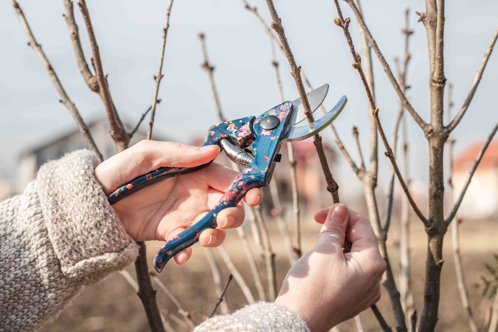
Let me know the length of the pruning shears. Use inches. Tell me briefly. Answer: 8 inches.
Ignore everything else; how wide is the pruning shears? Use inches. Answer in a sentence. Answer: It's about 2 inches across.
